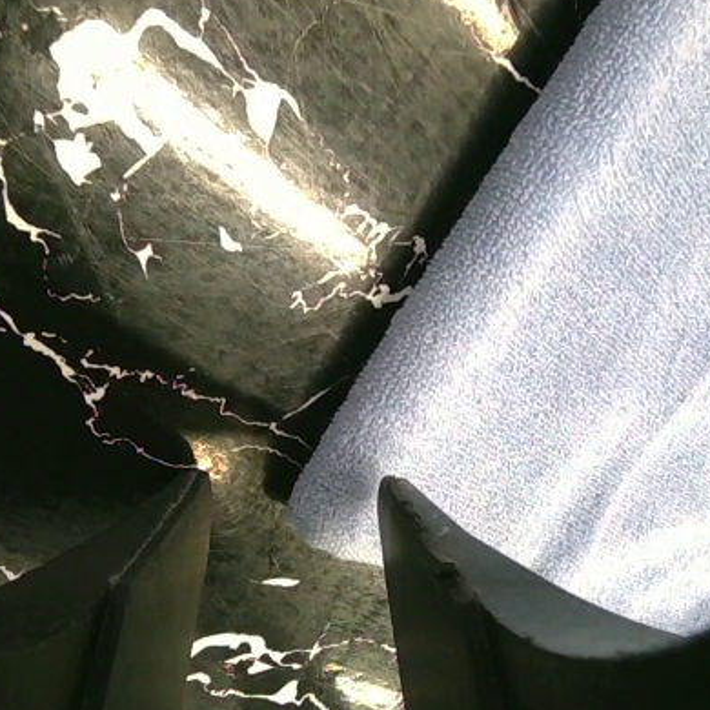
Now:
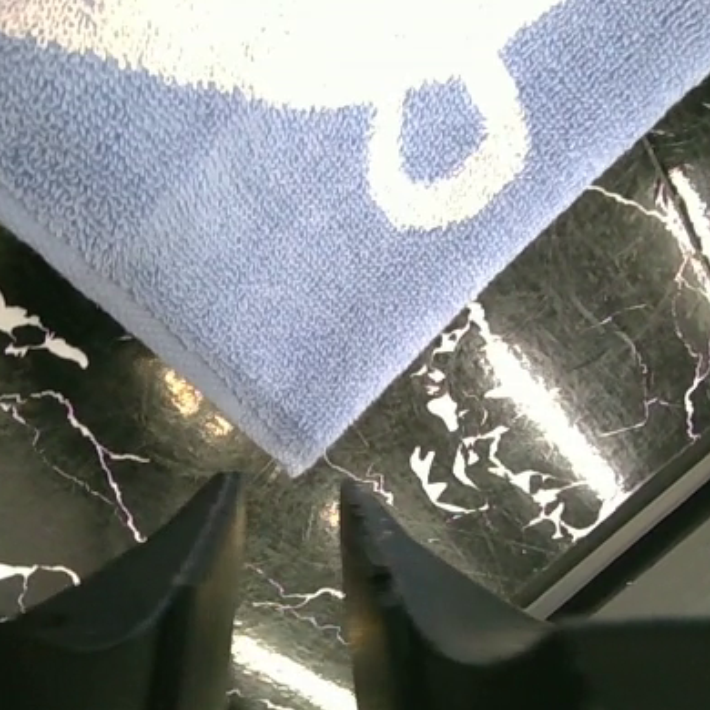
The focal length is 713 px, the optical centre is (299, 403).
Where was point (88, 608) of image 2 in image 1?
on the gripper
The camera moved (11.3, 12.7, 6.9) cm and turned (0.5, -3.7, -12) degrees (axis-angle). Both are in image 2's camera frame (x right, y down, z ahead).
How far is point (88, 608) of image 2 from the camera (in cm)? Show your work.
In image 1: it moves with the camera, so can't triangulate
Depth ≈ 7.6 cm
